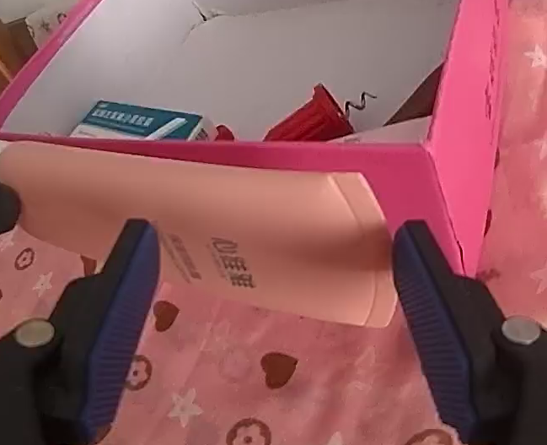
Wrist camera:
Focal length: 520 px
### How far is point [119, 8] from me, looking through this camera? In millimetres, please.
390 millimetres.

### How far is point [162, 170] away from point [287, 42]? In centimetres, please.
28.4 centimetres.

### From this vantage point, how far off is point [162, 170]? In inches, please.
5.6 inches.

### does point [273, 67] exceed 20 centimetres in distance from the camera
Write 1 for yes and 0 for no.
1

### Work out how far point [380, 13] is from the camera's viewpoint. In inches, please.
14.3 inches.

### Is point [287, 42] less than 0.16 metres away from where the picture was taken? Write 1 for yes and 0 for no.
0

